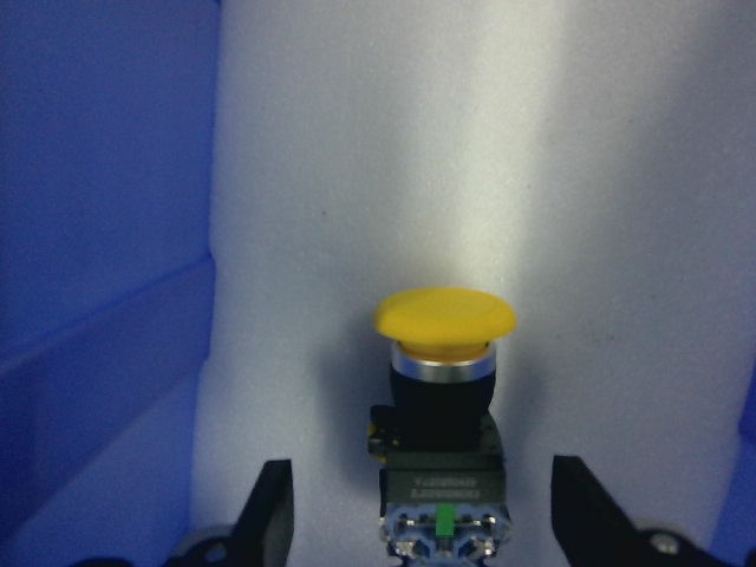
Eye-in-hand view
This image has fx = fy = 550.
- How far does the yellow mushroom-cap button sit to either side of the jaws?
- Right: 4 mm.
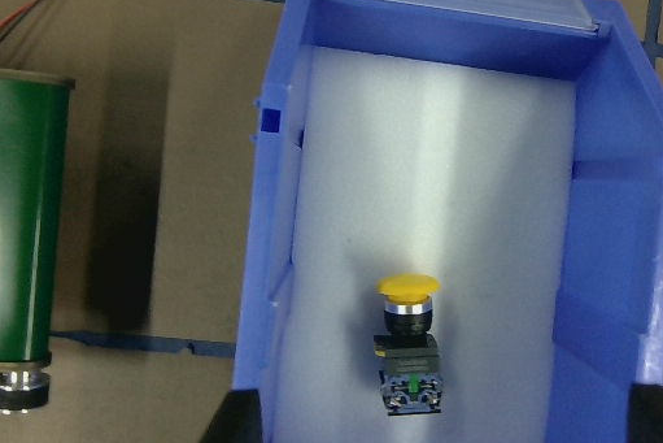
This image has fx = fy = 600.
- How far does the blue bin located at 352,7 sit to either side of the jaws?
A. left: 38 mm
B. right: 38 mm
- A.
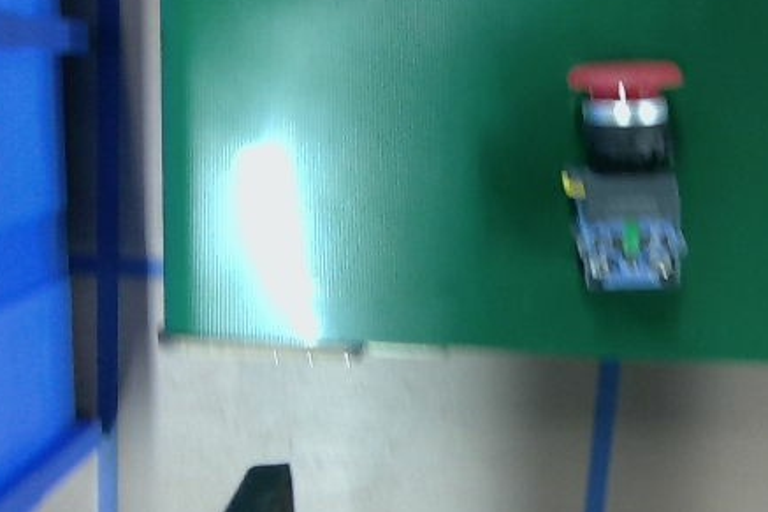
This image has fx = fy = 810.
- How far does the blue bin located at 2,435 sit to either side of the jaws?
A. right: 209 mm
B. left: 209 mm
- B.
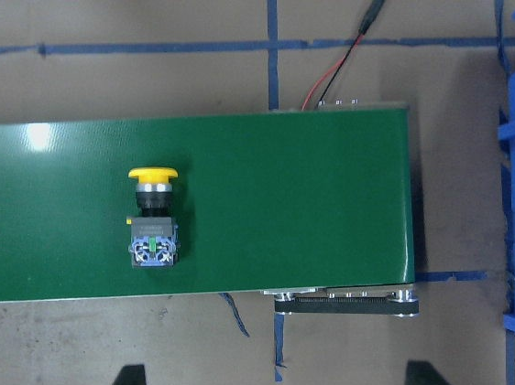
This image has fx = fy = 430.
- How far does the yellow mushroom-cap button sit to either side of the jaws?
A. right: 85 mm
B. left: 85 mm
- B.
